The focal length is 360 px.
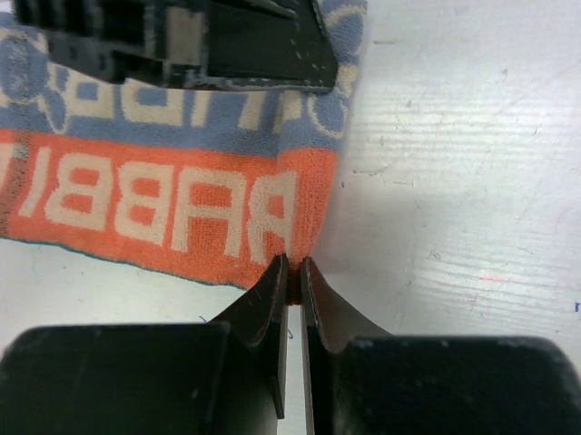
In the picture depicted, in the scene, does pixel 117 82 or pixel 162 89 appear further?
pixel 162 89

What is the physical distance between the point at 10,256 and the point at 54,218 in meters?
0.07

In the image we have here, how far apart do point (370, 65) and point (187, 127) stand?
0.09 meters

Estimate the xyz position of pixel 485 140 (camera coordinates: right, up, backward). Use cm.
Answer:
(8.0, 3.6, -15.1)

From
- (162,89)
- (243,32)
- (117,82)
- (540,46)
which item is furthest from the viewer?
(162,89)

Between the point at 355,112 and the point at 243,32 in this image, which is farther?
the point at 355,112

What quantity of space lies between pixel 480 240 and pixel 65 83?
0.23 m

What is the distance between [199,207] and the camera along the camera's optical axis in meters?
0.17

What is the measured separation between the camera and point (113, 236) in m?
0.19

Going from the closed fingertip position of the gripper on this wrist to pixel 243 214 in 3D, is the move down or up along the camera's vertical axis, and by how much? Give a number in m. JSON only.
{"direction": "up", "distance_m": 0.022}

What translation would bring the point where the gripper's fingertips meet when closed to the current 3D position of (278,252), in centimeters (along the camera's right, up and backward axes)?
(-0.7, 0.5, -1.0)

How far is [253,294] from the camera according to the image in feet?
0.33

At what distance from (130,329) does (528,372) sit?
0.04m

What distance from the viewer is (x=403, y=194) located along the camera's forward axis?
16.3 centimetres

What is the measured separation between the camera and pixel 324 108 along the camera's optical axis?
152mm

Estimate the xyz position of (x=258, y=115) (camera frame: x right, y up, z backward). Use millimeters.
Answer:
(-18, 50, -165)

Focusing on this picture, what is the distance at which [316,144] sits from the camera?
5.97 inches

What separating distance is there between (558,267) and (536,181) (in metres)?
0.04

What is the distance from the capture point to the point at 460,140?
154mm

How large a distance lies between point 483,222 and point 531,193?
0.02 m

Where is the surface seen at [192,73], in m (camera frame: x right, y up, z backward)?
(-0.025, 0.035, -0.083)

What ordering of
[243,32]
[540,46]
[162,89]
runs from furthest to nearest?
[162,89] > [540,46] > [243,32]

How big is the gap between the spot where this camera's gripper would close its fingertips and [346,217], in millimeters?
39

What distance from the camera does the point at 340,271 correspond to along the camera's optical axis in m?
0.17

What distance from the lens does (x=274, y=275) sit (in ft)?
0.39

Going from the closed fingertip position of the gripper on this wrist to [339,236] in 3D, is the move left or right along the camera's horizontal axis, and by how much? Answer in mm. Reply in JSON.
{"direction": "right", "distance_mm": 22}

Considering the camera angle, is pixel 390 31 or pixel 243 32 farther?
pixel 390 31
